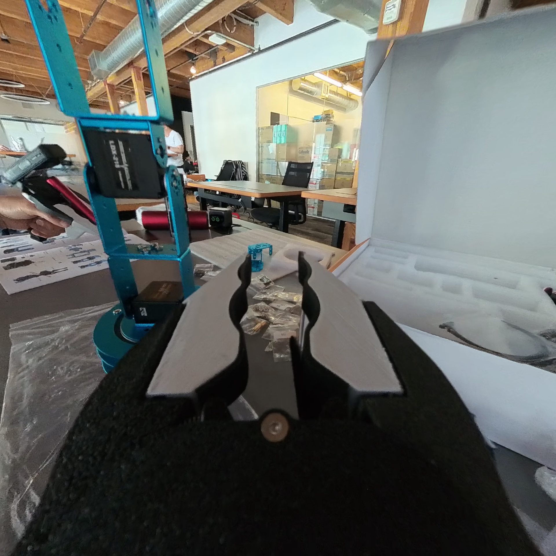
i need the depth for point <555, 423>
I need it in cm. 17.2
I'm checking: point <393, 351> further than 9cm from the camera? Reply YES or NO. NO
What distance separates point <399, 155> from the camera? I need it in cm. 34.6
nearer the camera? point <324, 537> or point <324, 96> point <324, 537>
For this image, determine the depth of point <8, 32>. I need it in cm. 439.9
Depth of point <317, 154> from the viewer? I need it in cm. 445.9
